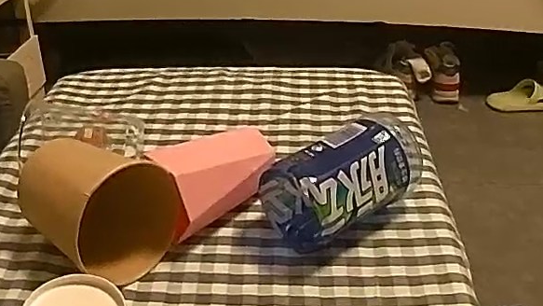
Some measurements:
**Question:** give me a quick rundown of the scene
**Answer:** Several containers are lying on a surface covered with a checkered cloth, including a brown tube, a pink faceted piece and a clear plastic one with a label. Behind it, some footwear sits on a dark grey floor.

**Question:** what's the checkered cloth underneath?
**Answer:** It's under a brown cylinder, a pink faceted object, a clear container and a bottle with a blue label, among other things.

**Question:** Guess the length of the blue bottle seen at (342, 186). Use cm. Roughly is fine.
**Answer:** Around 12 centimeters long.

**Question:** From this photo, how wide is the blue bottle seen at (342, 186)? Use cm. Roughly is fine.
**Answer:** The blue bottle seen at (342, 186): about 6 centimeters.

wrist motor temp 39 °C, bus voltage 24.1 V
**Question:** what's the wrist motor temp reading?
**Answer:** 39 °C

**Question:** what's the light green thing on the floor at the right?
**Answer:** It looks like a slipper or slide sandal.

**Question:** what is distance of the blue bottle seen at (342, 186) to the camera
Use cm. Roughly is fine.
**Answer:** Somewhere near 37 centimeters.

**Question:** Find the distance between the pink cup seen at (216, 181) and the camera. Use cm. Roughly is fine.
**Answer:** About 40 centimeters from the camera.

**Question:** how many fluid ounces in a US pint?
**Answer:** 16 fl oz

